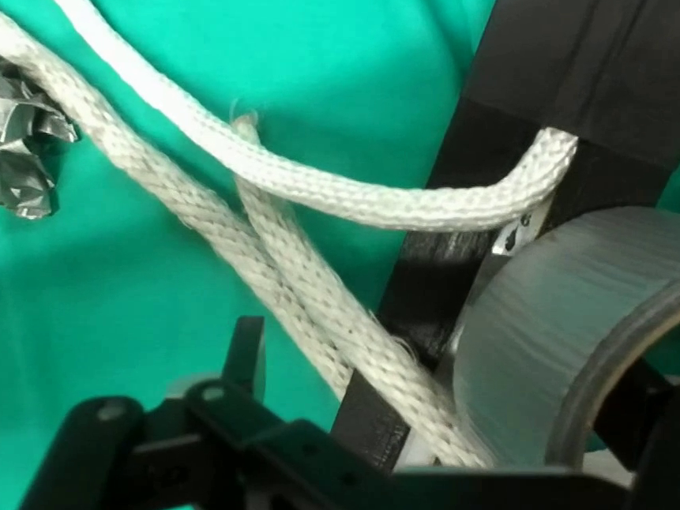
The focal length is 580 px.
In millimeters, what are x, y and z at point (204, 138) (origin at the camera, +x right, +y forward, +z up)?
(-53, 224, 45)

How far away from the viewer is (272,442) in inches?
3.61

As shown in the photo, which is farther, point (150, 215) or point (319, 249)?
point (150, 215)

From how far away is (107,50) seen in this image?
0.846 ft

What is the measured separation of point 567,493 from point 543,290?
77mm

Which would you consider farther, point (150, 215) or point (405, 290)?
point (150, 215)

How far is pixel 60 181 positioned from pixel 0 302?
0.271 feet

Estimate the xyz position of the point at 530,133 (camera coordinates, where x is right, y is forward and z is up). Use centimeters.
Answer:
(6.1, 19.0, 3.9)

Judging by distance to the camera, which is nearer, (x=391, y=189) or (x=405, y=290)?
(x=391, y=189)

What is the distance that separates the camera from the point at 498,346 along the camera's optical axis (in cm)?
16.4

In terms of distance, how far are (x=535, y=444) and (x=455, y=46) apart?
14.4 cm

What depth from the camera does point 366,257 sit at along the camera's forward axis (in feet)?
0.772

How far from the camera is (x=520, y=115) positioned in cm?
19.1

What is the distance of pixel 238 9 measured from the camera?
0.244 metres

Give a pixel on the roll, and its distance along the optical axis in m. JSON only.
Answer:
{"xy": [542, 330], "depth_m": 0.151}

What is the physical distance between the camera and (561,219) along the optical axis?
0.190 metres

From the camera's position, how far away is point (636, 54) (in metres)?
0.179

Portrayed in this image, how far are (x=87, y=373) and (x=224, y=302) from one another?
0.095 m
